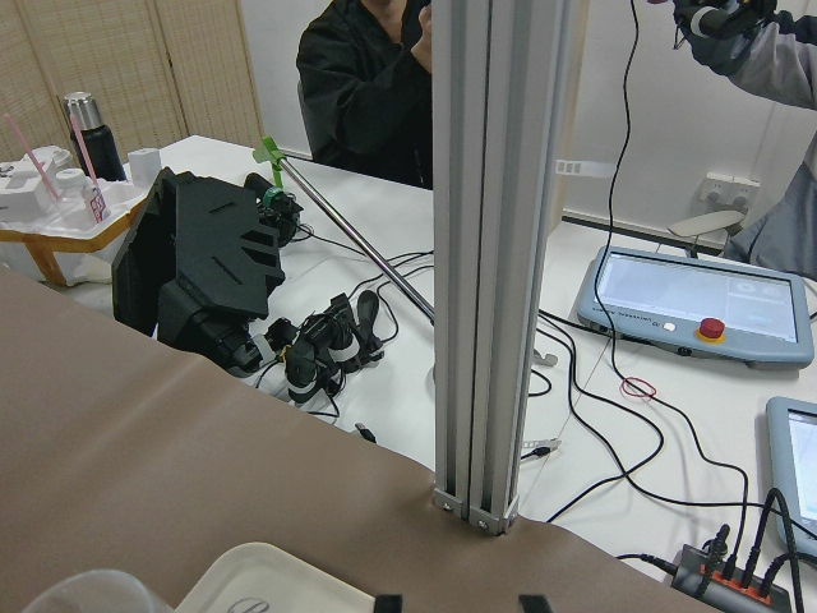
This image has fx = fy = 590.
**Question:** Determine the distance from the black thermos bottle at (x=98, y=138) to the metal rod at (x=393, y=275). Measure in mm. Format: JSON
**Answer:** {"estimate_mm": 621}

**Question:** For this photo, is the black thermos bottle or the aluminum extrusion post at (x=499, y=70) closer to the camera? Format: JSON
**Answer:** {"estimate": "aluminum extrusion post"}

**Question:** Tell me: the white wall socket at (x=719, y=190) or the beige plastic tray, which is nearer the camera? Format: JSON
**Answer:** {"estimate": "beige plastic tray"}

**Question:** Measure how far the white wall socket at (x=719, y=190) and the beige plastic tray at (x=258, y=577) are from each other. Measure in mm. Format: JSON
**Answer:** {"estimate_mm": 2127}

